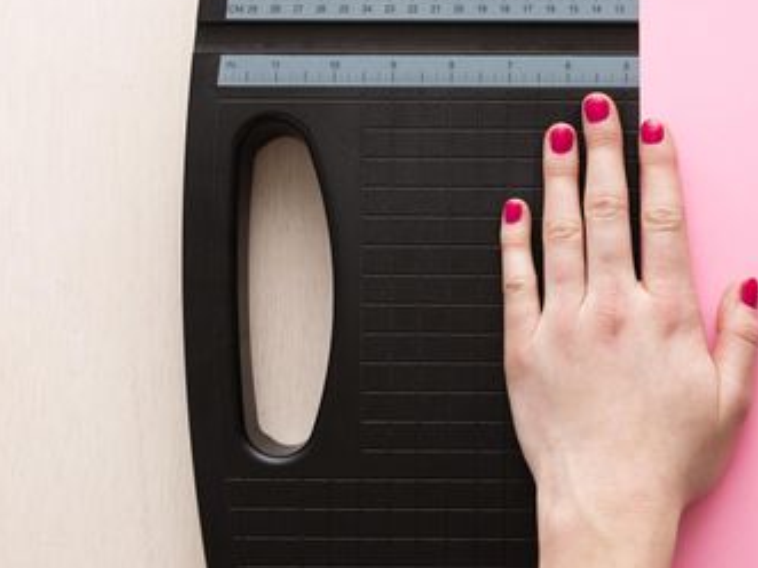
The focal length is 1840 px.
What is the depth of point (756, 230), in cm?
74.4
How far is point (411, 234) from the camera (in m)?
0.74
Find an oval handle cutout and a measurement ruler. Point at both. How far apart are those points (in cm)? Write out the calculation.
Oval handle cutout: at (282, 292), depth ≈ 77.5 cm
Measurement ruler: at (427, 72), depth ≈ 74.7 cm
Difference across the image ≈ 10.9 cm
Depth difference = 77.5 - 74.7 = 2.8 cm
Straight-line distance = √(difference across the image² + depth difference²) = √(10.9² + 2.8²) = 11.3 cm
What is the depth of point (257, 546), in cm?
74.0
